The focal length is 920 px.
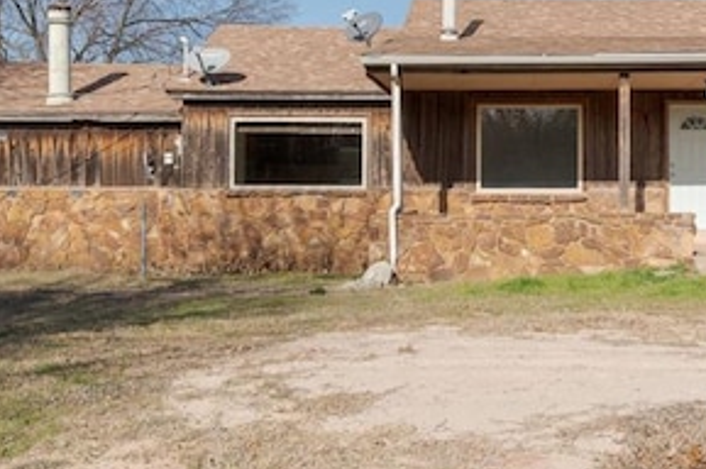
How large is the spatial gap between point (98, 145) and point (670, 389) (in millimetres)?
12503

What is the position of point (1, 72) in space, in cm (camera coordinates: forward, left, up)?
(1877, 662, 315)

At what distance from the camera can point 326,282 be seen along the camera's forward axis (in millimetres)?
13315

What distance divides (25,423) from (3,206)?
11.5 metres

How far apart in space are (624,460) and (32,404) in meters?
3.64

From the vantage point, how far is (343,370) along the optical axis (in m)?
6.87

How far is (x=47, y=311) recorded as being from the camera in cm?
1067

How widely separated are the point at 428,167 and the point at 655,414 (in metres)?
9.98

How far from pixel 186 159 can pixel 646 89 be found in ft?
24.5

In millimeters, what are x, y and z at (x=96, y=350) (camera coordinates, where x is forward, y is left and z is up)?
(7982, 2025, -918)

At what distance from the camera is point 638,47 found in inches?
475

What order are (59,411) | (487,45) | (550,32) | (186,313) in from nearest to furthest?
(59,411) < (186,313) < (487,45) < (550,32)

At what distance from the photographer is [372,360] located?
7210 millimetres

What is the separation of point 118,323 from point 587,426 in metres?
5.68

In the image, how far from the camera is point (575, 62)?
470 inches

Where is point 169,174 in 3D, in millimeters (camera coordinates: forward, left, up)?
(16060, 2993, 1027)

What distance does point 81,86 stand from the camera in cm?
1763

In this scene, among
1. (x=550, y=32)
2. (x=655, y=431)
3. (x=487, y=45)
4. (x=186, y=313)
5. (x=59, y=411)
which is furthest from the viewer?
(x=550, y=32)

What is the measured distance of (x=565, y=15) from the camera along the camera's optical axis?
16.0m

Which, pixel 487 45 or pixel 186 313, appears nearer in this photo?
pixel 186 313

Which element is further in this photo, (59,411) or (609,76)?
(609,76)

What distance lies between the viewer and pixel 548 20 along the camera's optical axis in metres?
15.9

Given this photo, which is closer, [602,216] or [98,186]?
[602,216]
